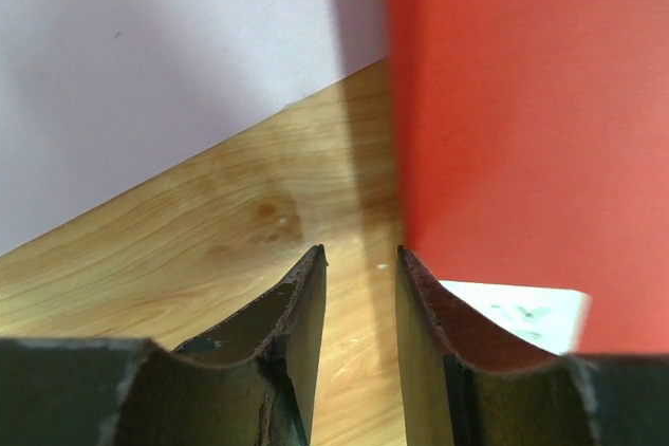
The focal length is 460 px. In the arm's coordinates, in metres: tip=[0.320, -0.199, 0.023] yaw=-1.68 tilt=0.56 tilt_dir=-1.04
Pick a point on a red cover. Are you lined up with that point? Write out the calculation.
Red cover: pixel (600, 60)
Going straight down, the gripper lands at: (342, 234)
Offset right in the picture ≈ 0.083 m
Offset up in the picture ≈ 0.056 m
Picture right, in the arm's axes = (cos(yaw), sin(yaw)) = (cos(-1.68), sin(-1.68)) = (-0.109, -0.994)
Picture up, in the arm's axes = (-sin(yaw), cos(yaw)) = (0.994, -0.109)
Move = offset right × picture right + offset up × picture up = 0.083 × (-0.109, -0.994) + 0.056 × (0.994, -0.109) = (0.047, -0.089) m
New position = tip + move = (0.320, -0.199) + (0.047, -0.089) = (0.367, -0.288) m
Distance to move = √(0.047² + (-0.089)²) = 0.101 m
Lined up (within 0.02 m)? 0.101 ≥ 0.02, so no
